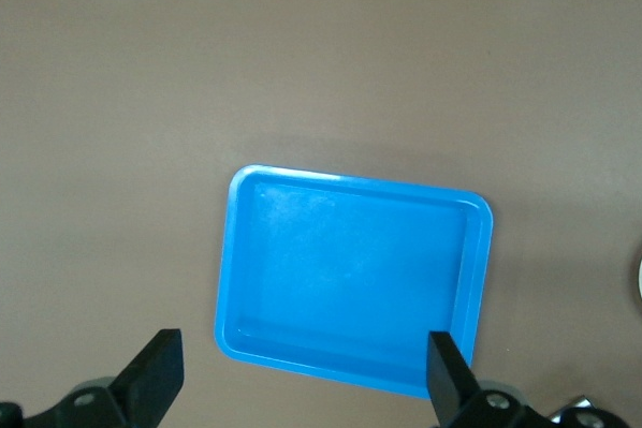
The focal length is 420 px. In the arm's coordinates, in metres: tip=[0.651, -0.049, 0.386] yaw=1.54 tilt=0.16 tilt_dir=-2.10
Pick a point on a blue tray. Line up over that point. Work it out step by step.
Blue tray: at (349, 278)
Where the gripper would land: (365, 240)
Gap right in the picture ≈ -0.022 m
Gap up in the picture ≈ -0.051 m
Picture right, in the arm's axes = (cos(yaw), sin(yaw)) = (cos(1.54), sin(1.54)) = (0.031, 1.000)
Picture up, in the arm's axes = (-sin(yaw), cos(yaw)) = (-1.000, 0.031)
Move = gap right × picture right + gap up × picture up = -0.022 × (0.031, 1.000) + (-0.051) × (-1.000, 0.031) = (0.050, -0.024) m
New position = tip + move = (0.651, -0.049) + (0.050, -0.024) = (0.701, -0.073) m
Length of the move = √(0.050² + (-0.024)²) = 0.055 m
Lined up already (within 0.02 m)? 0.055 ≥ 0.02, so no
